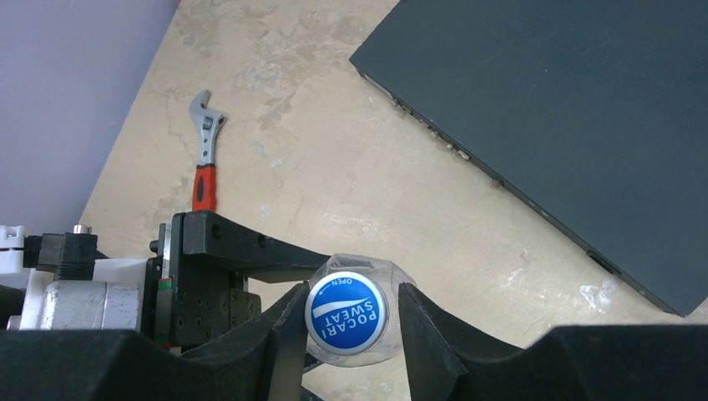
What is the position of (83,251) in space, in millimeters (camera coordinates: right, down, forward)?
(-88, 15, 114)

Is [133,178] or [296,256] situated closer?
[296,256]

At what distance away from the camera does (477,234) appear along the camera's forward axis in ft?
1.39

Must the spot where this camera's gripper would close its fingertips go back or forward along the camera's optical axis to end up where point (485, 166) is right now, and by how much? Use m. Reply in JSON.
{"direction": "forward", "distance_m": 0.249}

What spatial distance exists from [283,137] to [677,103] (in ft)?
1.50

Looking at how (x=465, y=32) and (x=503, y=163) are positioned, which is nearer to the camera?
(x=503, y=163)

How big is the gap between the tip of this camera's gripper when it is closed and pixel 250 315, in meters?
0.11

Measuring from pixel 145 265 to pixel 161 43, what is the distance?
24.92 inches

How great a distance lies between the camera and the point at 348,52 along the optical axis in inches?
20.41

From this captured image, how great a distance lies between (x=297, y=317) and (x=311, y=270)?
0.12m

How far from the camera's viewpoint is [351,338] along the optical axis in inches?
4.86

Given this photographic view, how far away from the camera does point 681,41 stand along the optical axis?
352 mm

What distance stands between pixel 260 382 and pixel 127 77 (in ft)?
2.43

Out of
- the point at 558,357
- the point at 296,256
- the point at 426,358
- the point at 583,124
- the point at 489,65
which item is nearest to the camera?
the point at 558,357

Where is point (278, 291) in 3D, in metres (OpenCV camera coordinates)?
(-0.110, 0.116, 0.486)

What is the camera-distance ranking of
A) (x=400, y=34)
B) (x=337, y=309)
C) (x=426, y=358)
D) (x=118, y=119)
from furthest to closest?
(x=118, y=119), (x=400, y=34), (x=337, y=309), (x=426, y=358)

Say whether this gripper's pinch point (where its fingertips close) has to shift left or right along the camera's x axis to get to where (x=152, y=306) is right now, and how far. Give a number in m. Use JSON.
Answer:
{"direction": "left", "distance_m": 0.090}

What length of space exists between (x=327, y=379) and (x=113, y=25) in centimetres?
64.5

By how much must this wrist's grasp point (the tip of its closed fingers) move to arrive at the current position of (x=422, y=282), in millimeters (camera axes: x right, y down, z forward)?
(76, 57, 287)

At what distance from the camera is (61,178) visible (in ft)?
1.99

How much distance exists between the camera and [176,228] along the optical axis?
16.9cm

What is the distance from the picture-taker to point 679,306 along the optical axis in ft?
1.04

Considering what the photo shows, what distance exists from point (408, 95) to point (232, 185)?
0.29 m

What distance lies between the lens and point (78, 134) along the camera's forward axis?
603 mm

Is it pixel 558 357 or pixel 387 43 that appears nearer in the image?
pixel 558 357

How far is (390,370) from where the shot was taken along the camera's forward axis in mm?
427

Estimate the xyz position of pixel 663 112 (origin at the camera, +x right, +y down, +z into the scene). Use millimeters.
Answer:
(294, -90, 347)
